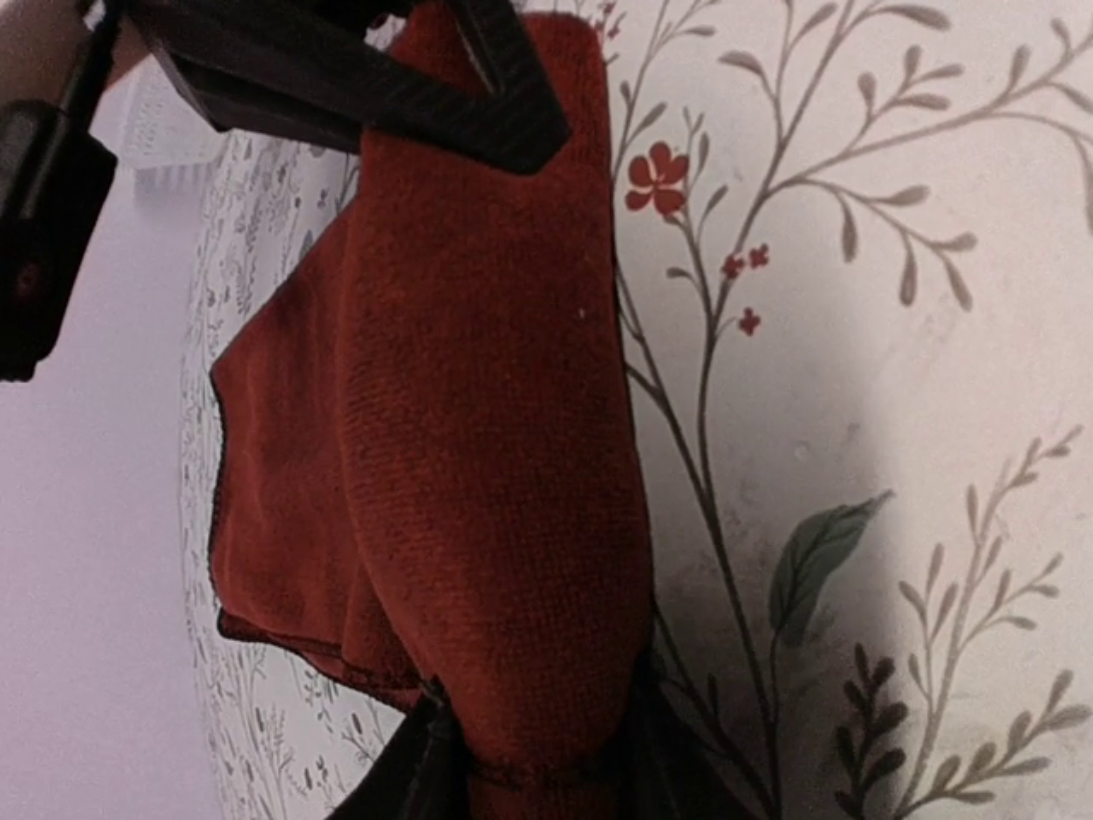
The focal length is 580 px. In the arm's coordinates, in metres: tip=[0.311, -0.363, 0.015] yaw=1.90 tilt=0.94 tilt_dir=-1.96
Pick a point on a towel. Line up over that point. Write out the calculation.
Towel: at (431, 516)
Going straight down, the gripper lands at: (593, 678)
Offset right in the picture ≈ -0.002 m
Offset up in the picture ≈ 0.034 m
Picture right, in the arm's axes = (cos(yaw), sin(yaw)) = (cos(1.90), sin(1.90)) = (-0.323, 0.946)
Picture up, in the arm's axes = (-sin(yaw), cos(yaw)) = (-0.946, -0.323)
Move = offset right * picture right + offset up * picture up = -0.002 * (-0.323, 0.946) + 0.034 * (-0.946, -0.323) = (-0.032, -0.013) m
New position = tip + move = (0.311, -0.363) + (-0.032, -0.013) = (0.279, -0.376) m
Distance to move = sqrt((-0.032)^2 + (-0.013)^2) = 0.035 m
Lined up to begin with (within 0.02 m)? 0.035 >= 0.02, so no
